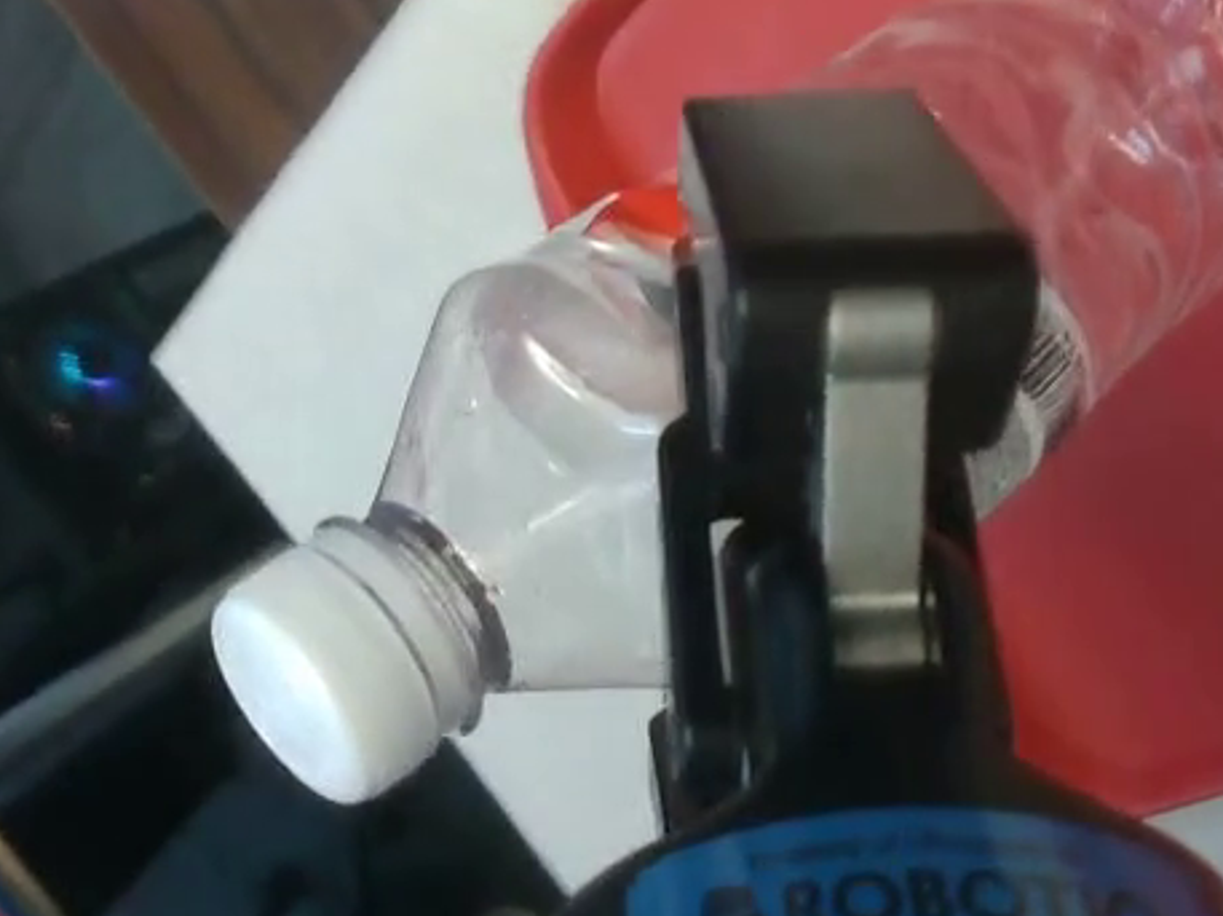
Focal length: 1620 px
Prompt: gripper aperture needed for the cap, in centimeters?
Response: 4.3 cm

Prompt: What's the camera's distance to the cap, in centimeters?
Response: 26.5 cm

